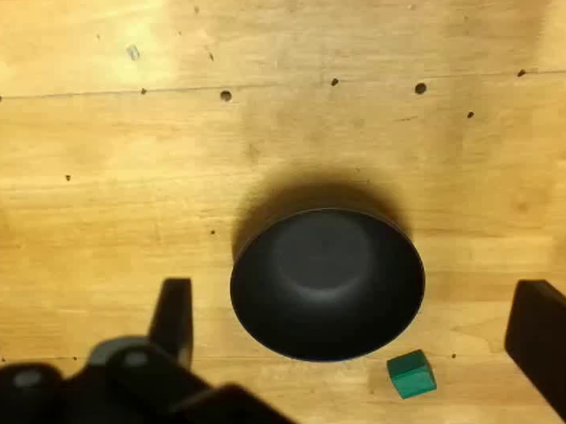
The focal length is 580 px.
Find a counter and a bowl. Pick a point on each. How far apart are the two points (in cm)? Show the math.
Counter: at (94, 240), depth ≈ 59.7 cm
Bowl: at (328, 288), depth ≈ 61.8 cm
Offset in the image plane ≈ 24.6 cm
Depth offset = 61.8 − 59.7 = 2.1 cm
Distance = √(offset in the image plane² + depth offset²) = √(24.6² + 2.1²) = 24.7 cm
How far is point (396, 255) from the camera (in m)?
0.564
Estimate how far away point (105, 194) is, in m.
0.567
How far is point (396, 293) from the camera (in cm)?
58.3
